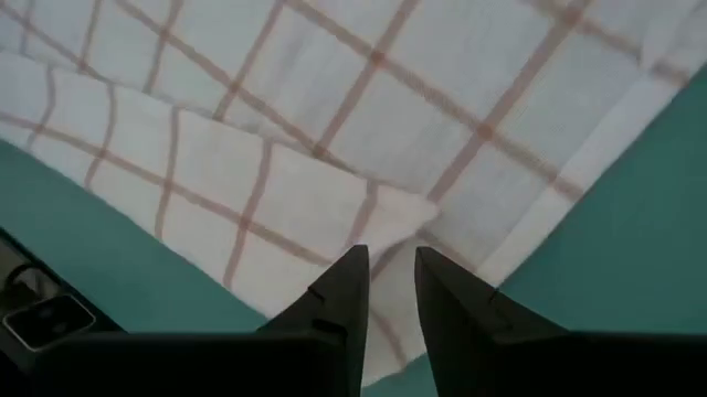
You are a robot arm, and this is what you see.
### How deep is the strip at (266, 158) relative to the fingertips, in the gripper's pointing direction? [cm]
9.4 cm

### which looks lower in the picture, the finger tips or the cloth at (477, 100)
The finger tips

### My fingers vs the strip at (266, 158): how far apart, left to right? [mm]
Left by 61 mm

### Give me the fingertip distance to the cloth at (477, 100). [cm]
8.7 cm

